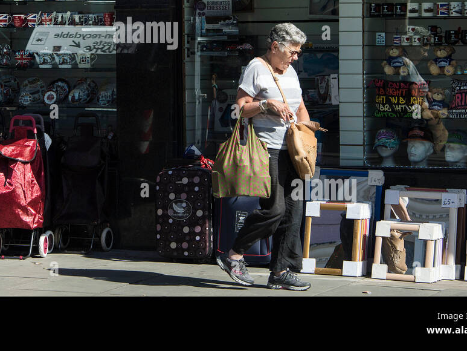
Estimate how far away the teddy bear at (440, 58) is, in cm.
906.2
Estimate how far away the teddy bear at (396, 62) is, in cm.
921.9
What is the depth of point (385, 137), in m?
9.156
